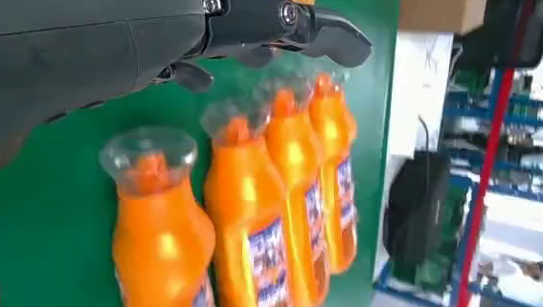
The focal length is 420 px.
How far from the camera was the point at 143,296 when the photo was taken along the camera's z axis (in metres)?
0.279

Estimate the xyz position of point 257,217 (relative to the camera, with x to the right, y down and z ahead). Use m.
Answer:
(-0.013, 0.057, 0.364)

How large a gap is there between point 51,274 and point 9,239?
0.042m

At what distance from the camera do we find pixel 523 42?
1781mm

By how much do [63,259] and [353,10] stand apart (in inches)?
19.66

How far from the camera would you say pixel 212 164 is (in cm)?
37.1

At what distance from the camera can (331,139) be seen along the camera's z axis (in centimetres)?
48.6

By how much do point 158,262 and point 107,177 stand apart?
7.2cm

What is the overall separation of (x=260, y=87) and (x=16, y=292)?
0.275m

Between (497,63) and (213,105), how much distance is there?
5.971ft

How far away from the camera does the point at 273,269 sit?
1.271 ft

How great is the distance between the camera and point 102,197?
0.293 metres

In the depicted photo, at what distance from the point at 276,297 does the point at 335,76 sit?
0.847ft

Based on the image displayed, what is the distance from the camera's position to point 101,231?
0.296m

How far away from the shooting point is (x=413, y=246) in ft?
3.354

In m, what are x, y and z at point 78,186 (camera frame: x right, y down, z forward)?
(-0.129, 0.022, 0.272)

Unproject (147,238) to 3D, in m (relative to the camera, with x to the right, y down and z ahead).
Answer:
(-0.084, 0.057, 0.275)

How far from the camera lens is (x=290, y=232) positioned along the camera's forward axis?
43.1cm
